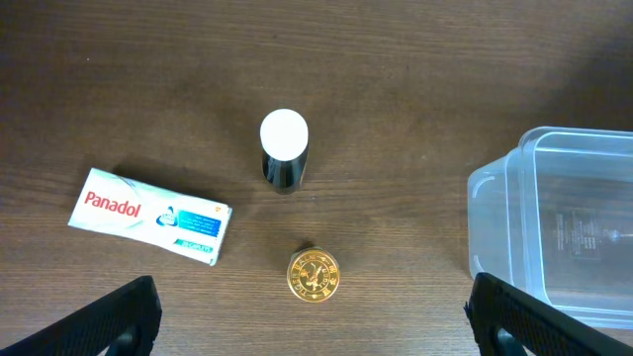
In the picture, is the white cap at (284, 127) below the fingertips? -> no
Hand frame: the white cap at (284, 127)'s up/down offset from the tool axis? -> up: 1.3 cm
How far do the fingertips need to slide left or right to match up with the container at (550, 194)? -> right: 23.7 cm
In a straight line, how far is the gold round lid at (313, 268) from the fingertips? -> 15.2 cm
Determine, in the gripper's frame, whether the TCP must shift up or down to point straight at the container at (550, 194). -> down
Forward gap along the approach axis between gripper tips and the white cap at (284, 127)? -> 12.4 cm
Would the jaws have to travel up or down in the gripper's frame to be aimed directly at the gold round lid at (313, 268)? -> down
